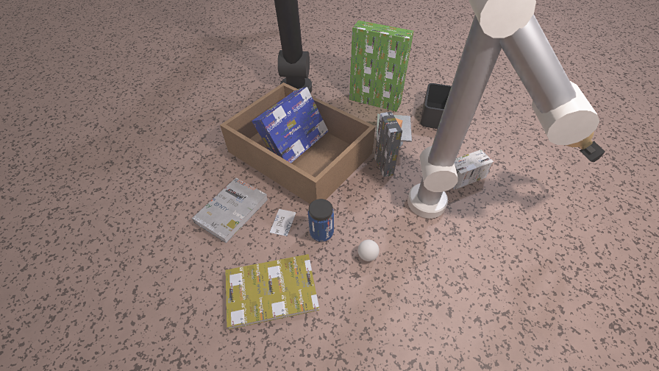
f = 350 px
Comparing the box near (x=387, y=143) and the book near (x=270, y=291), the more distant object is the box.
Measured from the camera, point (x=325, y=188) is 104.7 cm away.
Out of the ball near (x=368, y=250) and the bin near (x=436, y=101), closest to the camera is the ball.
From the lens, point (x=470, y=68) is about 69.8 cm away.
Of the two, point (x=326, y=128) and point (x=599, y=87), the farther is point (x=599, y=87).
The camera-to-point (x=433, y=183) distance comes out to 93.5 cm.
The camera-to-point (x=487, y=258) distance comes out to 95.5 cm.
